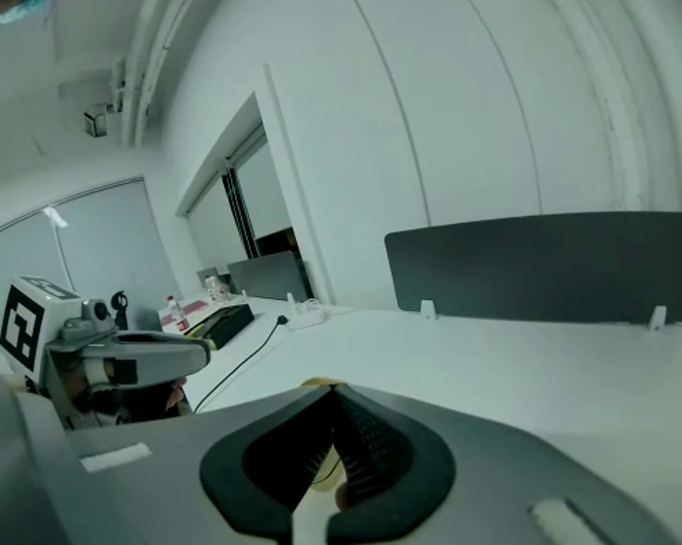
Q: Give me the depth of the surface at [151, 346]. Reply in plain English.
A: The camera is 126 mm from the surface at [151, 346].
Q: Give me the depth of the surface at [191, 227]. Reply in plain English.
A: The camera is 2230 mm from the surface at [191, 227].
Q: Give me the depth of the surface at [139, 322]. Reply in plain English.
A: The camera is 1803 mm from the surface at [139, 322].
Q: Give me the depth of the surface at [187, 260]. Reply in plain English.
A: The camera is 2219 mm from the surface at [187, 260].
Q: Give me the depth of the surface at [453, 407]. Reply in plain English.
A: The camera is 287 mm from the surface at [453, 407].
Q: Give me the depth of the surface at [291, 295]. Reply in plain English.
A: The camera is 951 mm from the surface at [291, 295].
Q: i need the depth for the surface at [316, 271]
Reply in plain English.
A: Close to 902 mm.
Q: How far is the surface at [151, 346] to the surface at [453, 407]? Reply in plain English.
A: Just about 414 mm.
